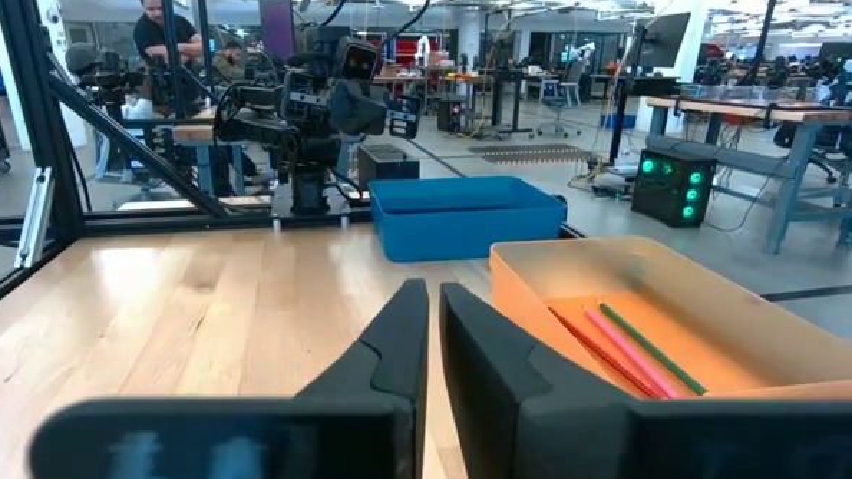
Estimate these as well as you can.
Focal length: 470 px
Left or right of the gripper: the green pencil near (614, 316)? Reply in plain English.
Answer:
That's right.
Q: lateral offset of the red pencil near (611, 360) from the end effector's fingertips. Reply in plain English.
Answer:
17.9 cm to the right, approximately.
Looking down the gripper's axis, how far ahead of the tips is the red pencil near (611, 360)? Reply in plain English.
Answer:
That'd be 24.1 cm.
